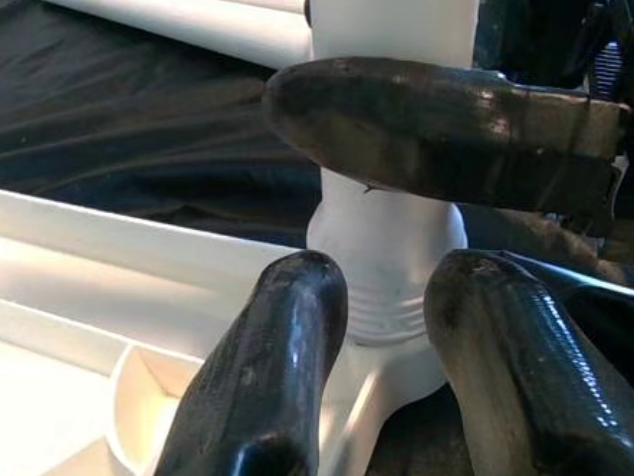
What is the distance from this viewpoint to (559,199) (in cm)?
10.0

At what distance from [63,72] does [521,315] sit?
15.69 inches

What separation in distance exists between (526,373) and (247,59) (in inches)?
11.89

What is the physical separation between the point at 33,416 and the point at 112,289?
51 millimetres

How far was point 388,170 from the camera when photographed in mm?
105

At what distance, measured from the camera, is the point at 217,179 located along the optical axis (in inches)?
11.25

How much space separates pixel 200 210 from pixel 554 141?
7.84 inches

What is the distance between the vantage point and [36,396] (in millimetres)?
193

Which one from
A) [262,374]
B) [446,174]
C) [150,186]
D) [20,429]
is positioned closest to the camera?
[262,374]

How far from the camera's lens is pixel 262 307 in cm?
8.3

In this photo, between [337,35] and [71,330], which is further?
[71,330]

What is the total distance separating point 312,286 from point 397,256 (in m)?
0.048

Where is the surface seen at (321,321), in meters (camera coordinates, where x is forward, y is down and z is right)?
(0.088, 0.012, 0.001)

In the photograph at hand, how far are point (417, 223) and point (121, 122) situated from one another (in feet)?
0.832

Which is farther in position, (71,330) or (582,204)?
(71,330)

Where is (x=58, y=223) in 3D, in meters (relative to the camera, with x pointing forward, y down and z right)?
(0.231, -0.006, -0.100)

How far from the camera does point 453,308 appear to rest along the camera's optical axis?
3.81 inches

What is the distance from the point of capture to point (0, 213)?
24.6 centimetres

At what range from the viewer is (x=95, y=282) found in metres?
0.225

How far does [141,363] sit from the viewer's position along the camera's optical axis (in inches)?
6.94

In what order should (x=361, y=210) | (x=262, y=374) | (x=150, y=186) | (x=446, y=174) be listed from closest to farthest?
(x=262, y=374) < (x=446, y=174) < (x=361, y=210) < (x=150, y=186)

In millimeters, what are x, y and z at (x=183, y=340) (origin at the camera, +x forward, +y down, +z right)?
(190, 32, -42)
